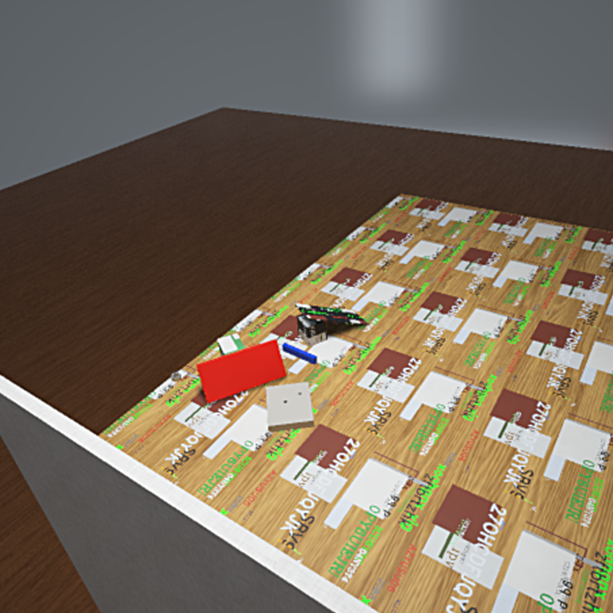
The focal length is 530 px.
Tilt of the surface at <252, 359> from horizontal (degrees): 62 degrees
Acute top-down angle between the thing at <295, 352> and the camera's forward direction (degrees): 50 degrees
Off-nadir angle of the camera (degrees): 56 degrees
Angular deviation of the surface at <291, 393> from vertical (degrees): 90 degrees
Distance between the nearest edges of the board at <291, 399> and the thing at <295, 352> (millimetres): 73 mm
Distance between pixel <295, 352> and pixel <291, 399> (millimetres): 153 mm
